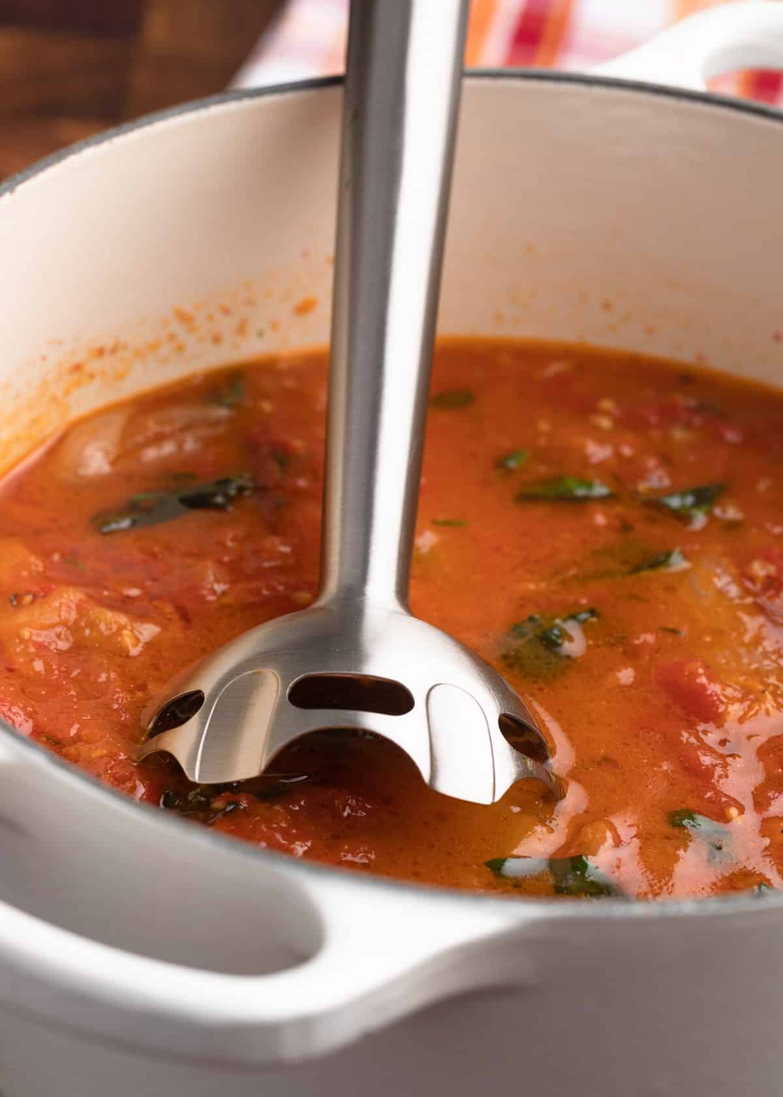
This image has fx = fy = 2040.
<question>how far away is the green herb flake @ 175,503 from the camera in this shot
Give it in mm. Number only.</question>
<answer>375</answer>
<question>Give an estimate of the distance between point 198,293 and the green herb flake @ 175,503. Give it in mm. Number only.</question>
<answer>51</answer>
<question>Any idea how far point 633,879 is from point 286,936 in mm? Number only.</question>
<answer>77</answer>
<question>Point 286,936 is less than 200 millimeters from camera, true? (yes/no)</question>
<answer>No</answer>
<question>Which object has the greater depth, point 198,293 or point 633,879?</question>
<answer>point 198,293</answer>
